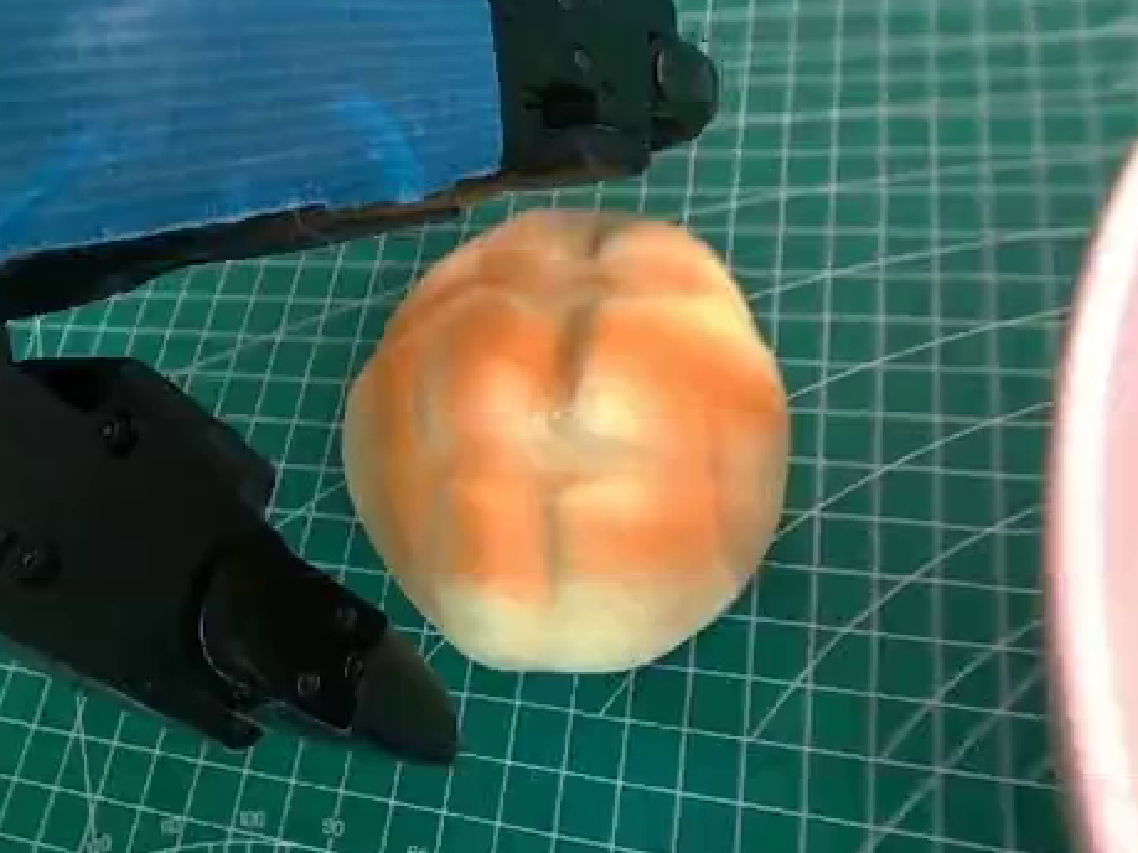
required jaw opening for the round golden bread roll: 6.6 cm
